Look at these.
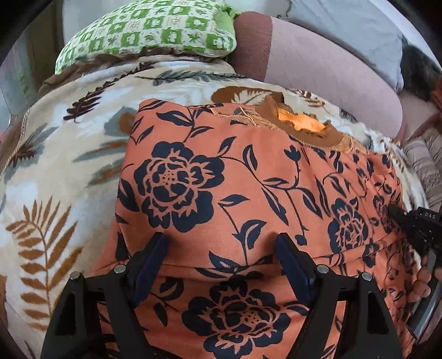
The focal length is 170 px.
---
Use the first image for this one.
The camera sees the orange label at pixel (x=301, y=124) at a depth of 23.5 cm.
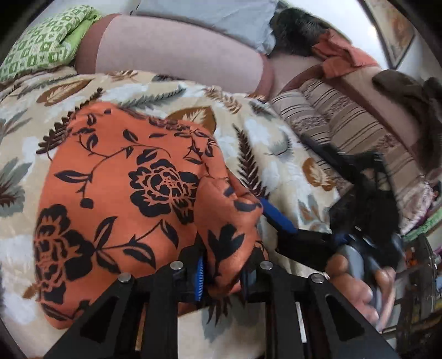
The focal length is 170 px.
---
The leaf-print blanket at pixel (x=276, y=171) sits 33.0 cm from the camera.
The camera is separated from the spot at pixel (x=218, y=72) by 51.4 cm.
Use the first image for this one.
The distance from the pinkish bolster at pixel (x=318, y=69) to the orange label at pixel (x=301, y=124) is 28.4 cm.
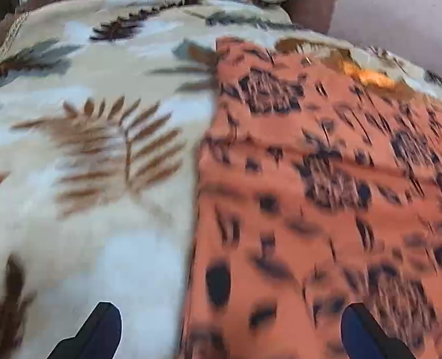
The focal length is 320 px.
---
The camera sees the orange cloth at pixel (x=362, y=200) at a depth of 25.6 cm.
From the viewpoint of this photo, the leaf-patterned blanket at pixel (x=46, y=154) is 24.3 cm away.
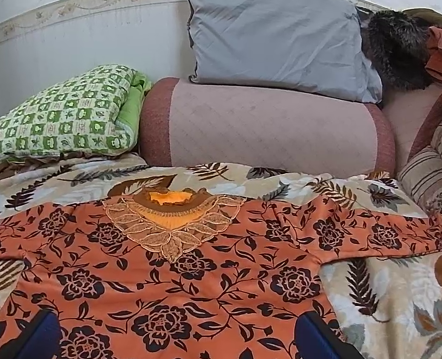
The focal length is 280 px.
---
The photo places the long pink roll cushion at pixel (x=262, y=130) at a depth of 79.4 cm.
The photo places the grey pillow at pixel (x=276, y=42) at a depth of 82.6 cm.
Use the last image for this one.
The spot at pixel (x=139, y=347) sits 28.7 cm from the camera.
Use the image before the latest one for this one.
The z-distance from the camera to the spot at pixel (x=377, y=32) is 58.8 cm.
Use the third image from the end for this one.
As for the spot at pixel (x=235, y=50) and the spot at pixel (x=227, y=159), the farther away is the spot at pixel (x=235, y=50).
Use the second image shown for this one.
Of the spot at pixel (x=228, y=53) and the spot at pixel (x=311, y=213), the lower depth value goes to the spot at pixel (x=311, y=213).
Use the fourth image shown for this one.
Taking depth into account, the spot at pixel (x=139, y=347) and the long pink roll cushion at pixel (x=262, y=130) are 64.8 cm apart.
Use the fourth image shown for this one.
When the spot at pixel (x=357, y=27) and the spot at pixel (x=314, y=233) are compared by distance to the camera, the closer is the spot at pixel (x=314, y=233).
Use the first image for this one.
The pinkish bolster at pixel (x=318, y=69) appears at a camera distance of 32.2 cm.
